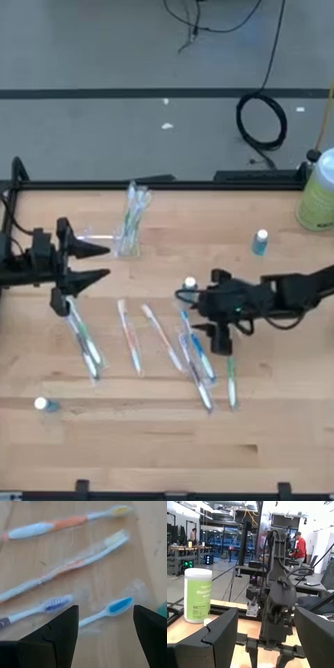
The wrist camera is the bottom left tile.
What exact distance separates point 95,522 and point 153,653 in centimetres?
19.0

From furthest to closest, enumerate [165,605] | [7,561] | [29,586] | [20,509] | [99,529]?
[20,509] → [99,529] → [7,561] → [29,586] → [165,605]

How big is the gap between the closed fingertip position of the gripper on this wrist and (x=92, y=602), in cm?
5.4

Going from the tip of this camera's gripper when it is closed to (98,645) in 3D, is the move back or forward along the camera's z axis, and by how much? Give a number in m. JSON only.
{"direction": "forward", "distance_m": 0.034}

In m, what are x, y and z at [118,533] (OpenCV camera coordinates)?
(0.047, -0.069, 0.198)

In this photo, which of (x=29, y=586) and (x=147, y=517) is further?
(x=147, y=517)

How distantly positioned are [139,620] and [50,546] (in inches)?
5.93

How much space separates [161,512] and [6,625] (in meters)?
0.261

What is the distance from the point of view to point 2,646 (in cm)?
3.6

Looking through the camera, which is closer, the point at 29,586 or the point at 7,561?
the point at 29,586

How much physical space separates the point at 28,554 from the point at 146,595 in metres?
0.152

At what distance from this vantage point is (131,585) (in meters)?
0.170

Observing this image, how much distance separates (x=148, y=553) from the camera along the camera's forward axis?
0.191 meters

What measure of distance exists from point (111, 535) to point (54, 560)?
0.086 metres

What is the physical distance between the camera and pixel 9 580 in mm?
178

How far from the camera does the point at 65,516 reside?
8.85 inches

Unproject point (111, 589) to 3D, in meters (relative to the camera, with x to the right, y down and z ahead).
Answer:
(0.032, 0.005, 0.169)

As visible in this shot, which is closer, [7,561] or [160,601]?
[160,601]

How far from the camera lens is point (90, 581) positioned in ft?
0.572

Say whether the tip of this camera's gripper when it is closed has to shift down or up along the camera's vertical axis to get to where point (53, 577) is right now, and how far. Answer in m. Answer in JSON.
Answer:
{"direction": "up", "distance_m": 0.027}

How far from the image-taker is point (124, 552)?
0.630ft

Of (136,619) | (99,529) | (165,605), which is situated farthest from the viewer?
(99,529)

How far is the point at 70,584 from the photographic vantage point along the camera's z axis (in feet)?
0.567

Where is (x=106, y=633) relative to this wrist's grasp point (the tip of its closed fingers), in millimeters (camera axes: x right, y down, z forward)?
(7, 30, 38)

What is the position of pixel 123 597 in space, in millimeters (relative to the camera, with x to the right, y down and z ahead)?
(44, 15, 163)

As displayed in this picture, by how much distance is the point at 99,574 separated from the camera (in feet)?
0.585

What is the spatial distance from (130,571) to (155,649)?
0.383 feet
